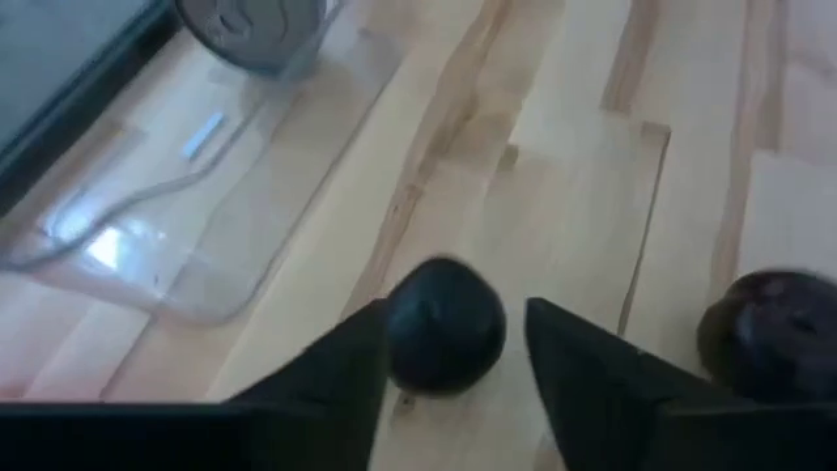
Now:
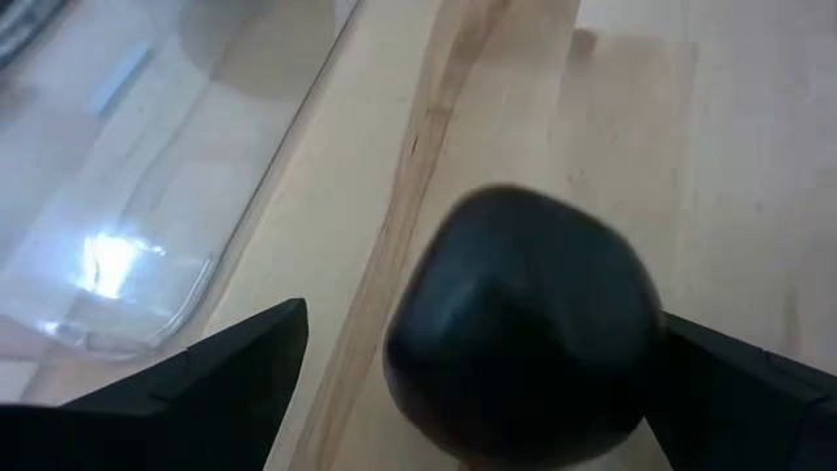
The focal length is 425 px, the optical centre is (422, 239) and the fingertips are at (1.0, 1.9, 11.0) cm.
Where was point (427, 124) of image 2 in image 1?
[406, 196]
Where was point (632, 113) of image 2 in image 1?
[530, 205]
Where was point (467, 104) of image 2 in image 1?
[432, 186]
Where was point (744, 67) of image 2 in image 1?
[601, 183]
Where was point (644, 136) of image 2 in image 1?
[534, 221]
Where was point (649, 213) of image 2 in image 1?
[528, 266]
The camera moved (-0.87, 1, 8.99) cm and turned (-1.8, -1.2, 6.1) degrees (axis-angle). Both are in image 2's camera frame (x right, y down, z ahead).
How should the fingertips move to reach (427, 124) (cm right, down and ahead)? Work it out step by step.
In image 1: (406, 196)
Lens distortion: small
With the camera's turn undone = (406, 196) rotated by (1.8, 1.2, -6.1) degrees = (410, 184)
Disparity in y = 184 - 124 = 60 px
Pixels from centre = 184 - 239 = -55 px
Depth = (focal length · move down - pixels from centre · move ahead) / disparity = (425 · 1 - (-55) · 8.99) / 60 = (425 - (-494.45)) / 60 = 919.45 / 60 = 15.3 cm
Right of the camera = (x - centre x) · depth / focal length = (427 - 422) · 15.3 / 425 = 0.2 cm
Down from the camera = (y - centre y) · depth / focal length = (124 - 239) · 15.3 / 425 = -4.1 cm
Offset = (right, down, depth) - fingertips = (0.2, -4.1, 15.3) - (1.0, 1.9, 11.0) = (-0.8, -6.0, 4.3) cm
Is that point where the fingertips would close? no
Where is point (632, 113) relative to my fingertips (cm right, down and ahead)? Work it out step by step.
In image 1: (530, 205)
Lens distortion: small
With the camera's turn undone = (530, 205) rotated by (1.8, 1.2, -6.1) degrees = (535, 179)
Disparity in x = 535 - 632 = -97 px
Pixels from centre = 535 - 422 = 113 px
Depth = (focal length · move right - pixels from centre · move ahead) / disparity = (425 · (-0.87) - 113 · 8.99) / (-97) = (-369.75 - 1015.87) / (-97) = -1385.62 / (-97) = 14.3 cm
Right of the camera = (x - centre x) · depth / focal length = (632 - 422) · 14.3 / 425 = 7.1 cm
Down from the camera = (y - centre y) · depth / focal length = (113 - 239) · 14.3 / 425 = -4.2 cm
Offset = (right, down, depth) - fingertips = (7.1, -4.2, 14.3) - (1.0, 1.9, 11.0) = (6.1, -6.1, 3.3) cm
Is that point where the fingertips would close? no
